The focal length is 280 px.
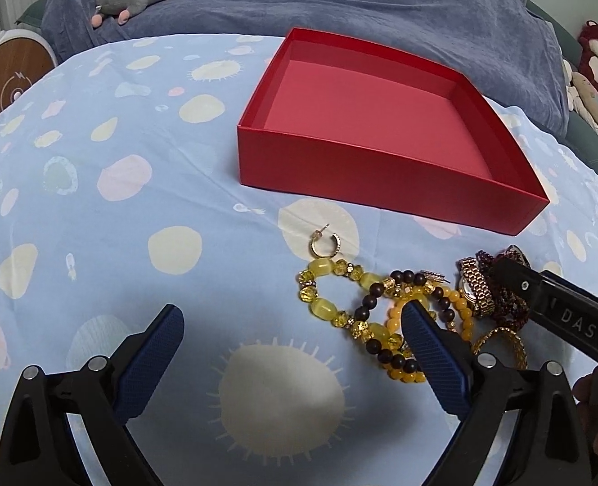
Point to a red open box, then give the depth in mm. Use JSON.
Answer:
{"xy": [380, 134], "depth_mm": 236}

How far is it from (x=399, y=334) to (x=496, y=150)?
0.226 m

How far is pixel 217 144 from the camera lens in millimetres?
202

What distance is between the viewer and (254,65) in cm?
29.0

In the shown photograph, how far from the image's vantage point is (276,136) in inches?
5.69

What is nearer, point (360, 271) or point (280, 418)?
point (280, 418)

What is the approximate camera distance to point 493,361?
67mm

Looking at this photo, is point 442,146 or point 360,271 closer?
point 360,271

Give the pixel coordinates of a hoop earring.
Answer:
[326, 242]

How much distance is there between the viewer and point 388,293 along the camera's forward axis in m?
0.150

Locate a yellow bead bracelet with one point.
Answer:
(326, 292)

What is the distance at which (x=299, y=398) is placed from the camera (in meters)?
0.119

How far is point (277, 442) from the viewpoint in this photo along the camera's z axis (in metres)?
0.106

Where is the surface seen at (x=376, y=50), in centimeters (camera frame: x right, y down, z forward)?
(10.1, -24.2, 28.0)

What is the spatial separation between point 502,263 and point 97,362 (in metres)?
0.223

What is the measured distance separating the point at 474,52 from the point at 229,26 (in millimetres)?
915

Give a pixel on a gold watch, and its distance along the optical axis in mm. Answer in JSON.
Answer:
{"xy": [477, 287], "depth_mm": 154}

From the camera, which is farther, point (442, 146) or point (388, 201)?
point (442, 146)

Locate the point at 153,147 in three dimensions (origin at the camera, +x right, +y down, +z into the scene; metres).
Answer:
(-0.119, -0.077, 0.194)

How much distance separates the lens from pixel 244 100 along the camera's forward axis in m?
0.241

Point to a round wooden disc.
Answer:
[6, 85]

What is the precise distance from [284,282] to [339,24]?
855 millimetres
